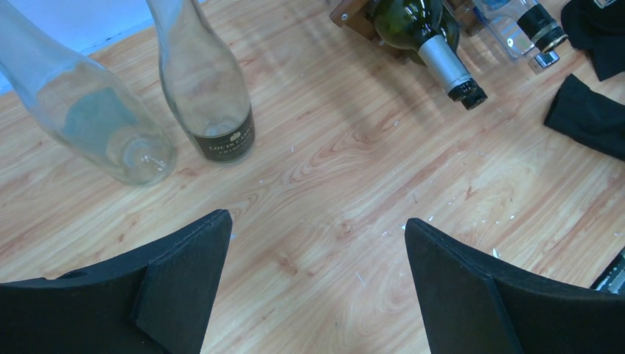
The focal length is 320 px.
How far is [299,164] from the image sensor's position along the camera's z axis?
0.45m

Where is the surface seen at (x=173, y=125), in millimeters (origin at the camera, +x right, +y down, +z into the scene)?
(-204, -77, 447)

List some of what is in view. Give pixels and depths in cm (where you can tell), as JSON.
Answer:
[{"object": "labelled bottle", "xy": [214, 103], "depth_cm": 29.9}, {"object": "clear bottle", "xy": [111, 133]}]

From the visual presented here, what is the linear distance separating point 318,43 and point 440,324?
19.45 inches

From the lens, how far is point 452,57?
327mm

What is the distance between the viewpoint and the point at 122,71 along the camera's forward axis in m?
0.46

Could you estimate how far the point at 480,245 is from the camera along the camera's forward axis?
0.44 m

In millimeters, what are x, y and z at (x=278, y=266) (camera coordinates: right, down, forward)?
(-50, 110, 406)

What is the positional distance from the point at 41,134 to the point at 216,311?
1.098 ft

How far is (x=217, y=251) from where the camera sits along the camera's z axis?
133 millimetres

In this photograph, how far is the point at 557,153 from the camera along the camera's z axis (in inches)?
19.85

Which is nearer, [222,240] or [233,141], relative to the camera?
[222,240]

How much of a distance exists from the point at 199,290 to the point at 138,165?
31.2 cm

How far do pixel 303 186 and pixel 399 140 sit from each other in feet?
0.53

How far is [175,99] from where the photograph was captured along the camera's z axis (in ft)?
0.94

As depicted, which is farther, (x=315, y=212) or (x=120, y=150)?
(x=315, y=212)

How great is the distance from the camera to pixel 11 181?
1.313 ft

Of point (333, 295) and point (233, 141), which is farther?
point (333, 295)
